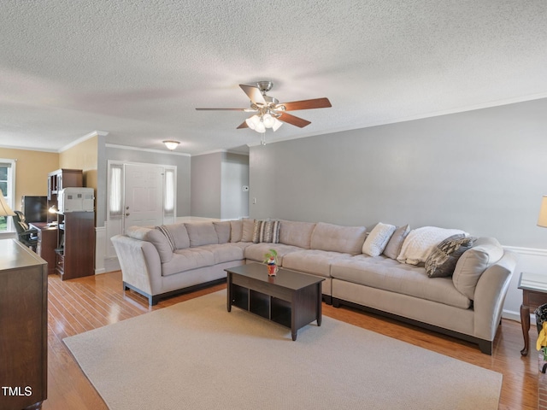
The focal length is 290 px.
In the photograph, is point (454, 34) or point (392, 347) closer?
point (454, 34)

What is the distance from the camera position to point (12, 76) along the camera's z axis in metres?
2.72

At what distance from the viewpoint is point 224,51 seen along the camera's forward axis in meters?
2.26

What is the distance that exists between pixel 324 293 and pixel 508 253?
2105mm

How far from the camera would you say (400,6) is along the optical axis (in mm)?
1735

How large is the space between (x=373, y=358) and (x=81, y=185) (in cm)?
569

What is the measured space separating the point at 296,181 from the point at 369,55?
332cm

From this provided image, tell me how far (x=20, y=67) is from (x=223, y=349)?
3.07m

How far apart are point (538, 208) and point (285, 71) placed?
315 centimetres

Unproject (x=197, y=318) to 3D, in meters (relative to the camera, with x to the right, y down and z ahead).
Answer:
(-0.86, 1.27, 3.25)

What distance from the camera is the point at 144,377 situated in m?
2.16

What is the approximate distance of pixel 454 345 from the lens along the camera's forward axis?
9.07 feet

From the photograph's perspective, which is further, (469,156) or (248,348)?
(469,156)

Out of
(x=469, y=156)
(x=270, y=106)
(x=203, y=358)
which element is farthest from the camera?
(x=469, y=156)

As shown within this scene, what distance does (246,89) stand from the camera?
2.37 m

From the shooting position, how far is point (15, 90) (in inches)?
122

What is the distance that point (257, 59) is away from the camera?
2.38 metres

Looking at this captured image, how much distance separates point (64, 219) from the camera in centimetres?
478

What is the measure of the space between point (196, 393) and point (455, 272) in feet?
8.38

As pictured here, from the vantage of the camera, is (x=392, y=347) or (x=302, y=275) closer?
(x=392, y=347)

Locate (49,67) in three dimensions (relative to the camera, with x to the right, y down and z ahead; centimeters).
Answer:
(-197, -121, 254)

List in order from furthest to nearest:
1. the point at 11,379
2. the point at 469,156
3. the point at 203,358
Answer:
the point at 469,156 → the point at 203,358 → the point at 11,379

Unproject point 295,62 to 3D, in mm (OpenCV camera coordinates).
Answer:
(184, -1199, 2439)
